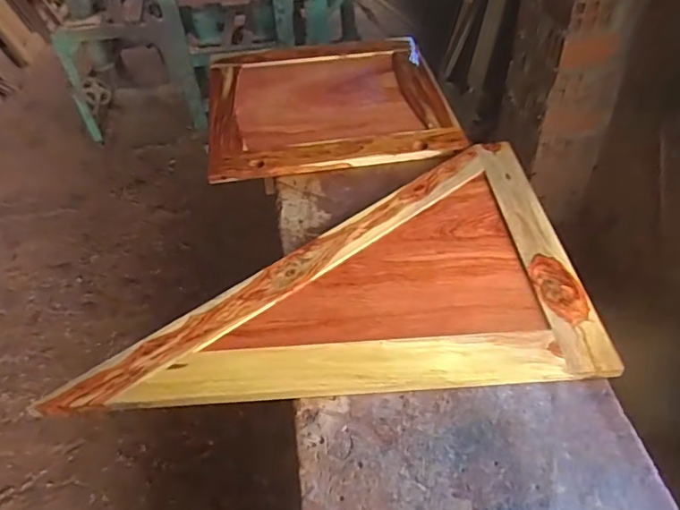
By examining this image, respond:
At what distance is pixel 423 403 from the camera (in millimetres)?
765

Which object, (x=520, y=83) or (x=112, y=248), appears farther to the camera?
(x=112, y=248)

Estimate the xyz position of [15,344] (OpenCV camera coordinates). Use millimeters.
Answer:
(-1101, 305, 1756)

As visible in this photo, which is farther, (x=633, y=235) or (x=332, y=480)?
(x=633, y=235)

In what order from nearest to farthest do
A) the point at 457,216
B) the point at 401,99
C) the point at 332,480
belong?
1. the point at 332,480
2. the point at 457,216
3. the point at 401,99

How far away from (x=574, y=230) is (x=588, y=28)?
0.774 meters

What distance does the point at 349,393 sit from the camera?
0.780 m

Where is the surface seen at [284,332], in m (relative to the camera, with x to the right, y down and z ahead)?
(-0.091, 0.126, 0.839)

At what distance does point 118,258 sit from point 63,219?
1.404 feet

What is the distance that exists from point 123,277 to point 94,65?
1078 millimetres

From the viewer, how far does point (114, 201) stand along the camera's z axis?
223.7 centimetres

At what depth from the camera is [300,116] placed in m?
1.283

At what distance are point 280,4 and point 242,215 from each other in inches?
35.31

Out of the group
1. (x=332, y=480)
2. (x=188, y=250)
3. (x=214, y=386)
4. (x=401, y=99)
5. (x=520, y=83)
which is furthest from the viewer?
(x=188, y=250)

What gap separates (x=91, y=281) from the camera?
6.368 feet

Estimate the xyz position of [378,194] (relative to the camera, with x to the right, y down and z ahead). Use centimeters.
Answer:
(8.3, -12.8, 110.0)

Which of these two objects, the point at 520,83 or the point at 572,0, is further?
the point at 520,83

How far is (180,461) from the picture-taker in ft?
4.678

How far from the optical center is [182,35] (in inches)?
90.13

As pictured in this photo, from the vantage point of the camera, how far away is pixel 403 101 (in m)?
1.297

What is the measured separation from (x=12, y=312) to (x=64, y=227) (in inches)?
17.66

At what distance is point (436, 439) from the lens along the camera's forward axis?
727 millimetres

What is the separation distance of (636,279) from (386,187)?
1.004 meters
